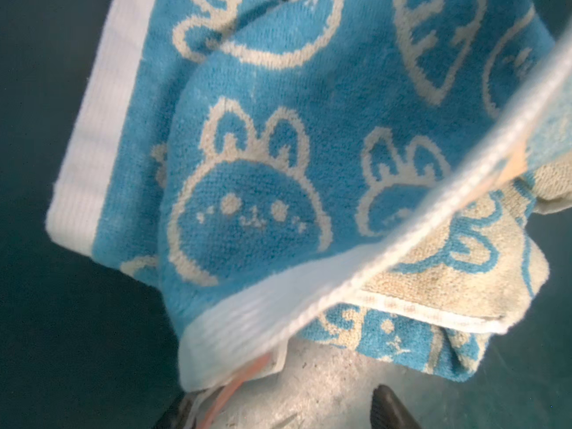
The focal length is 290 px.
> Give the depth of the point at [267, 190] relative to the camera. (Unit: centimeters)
Around 10.4 cm.
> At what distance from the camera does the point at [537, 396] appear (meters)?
Around 0.166 m.
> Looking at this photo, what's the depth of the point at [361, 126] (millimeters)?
Around 116 mm.
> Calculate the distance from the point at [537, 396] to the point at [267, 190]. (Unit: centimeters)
Around 19.4 cm.
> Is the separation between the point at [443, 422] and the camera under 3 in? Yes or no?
No.
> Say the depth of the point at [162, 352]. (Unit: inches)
Around 4.7 in.
